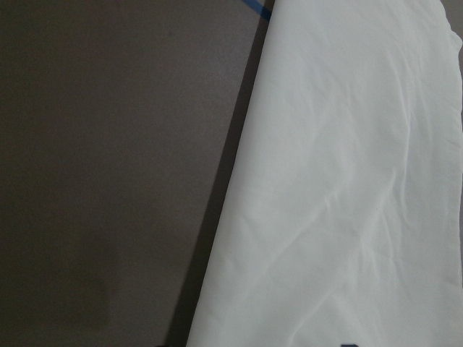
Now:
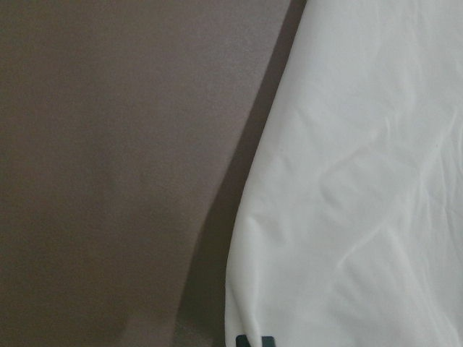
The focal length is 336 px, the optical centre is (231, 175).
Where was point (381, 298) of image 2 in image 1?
out of view
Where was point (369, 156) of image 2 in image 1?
[312, 236]
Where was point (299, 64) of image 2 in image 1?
[241, 173]
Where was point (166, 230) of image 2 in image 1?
[136, 340]
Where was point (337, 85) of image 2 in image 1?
[277, 182]
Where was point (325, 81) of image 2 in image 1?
[266, 182]
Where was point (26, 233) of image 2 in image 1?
out of view
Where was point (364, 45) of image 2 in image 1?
[301, 140]
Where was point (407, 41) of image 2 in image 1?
[342, 122]
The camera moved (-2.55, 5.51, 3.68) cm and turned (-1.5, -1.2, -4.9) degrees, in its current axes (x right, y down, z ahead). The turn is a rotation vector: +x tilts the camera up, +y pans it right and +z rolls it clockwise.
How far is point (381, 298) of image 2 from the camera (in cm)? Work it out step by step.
Match in image 1: out of view, so can't triangulate
Depth by eye ≈ 20.8 cm
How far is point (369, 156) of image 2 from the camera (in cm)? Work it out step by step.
Match in image 1: (312, 236)
Lens distortion: small
Corrected for the turn = (312, 236) rotated by (1.5, 1.2, 4.9) degrees = (314, 234)
Parallax in y = 234 - 156 = 78 px
Pixels from centre = 234 - 175 = 59 px
Depth = (focal length * move down - pixels from centre * move ahead) / parallax = (336 * 5.51 - 59 * 3.68) / 78 = (1851.36 - 217.12) / 78 = 1634.24 / 78 = 21.0 cm
